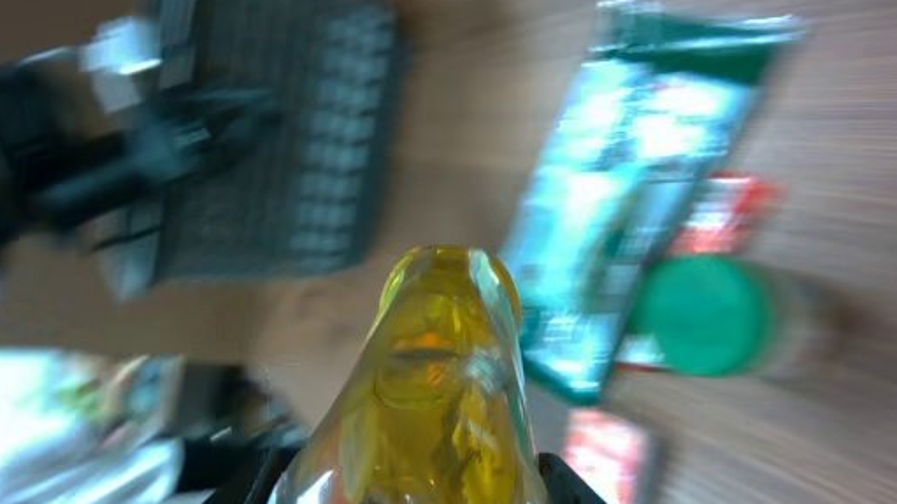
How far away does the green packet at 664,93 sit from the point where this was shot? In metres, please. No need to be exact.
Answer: It's roughly 0.40 m from the lens.
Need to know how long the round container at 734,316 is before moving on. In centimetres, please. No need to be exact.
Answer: I'd put the round container at 734,316 at 11 cm.
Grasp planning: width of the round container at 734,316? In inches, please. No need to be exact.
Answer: Probably around 2 in.
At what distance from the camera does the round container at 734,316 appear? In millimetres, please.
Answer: About 278 mm.
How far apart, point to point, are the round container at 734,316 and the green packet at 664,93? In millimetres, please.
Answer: Close to 191 mm.
